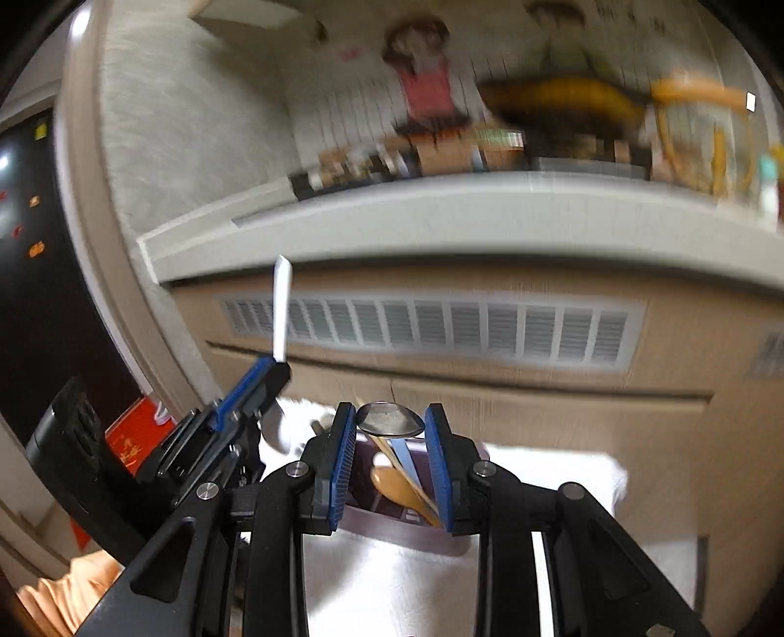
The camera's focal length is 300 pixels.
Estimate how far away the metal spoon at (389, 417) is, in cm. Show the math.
True size ≈ 1.7 cm
Edge pixels: (388, 437), (391, 402)
Apparent size = √((391 - 388)² + (437 - 402)²) = 35 px
Depth = focal length · true size / apparent size = 300 · 1.7 / 35 = 14.6 cm
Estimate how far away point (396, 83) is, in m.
0.619
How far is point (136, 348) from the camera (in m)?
0.497
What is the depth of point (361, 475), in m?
0.320
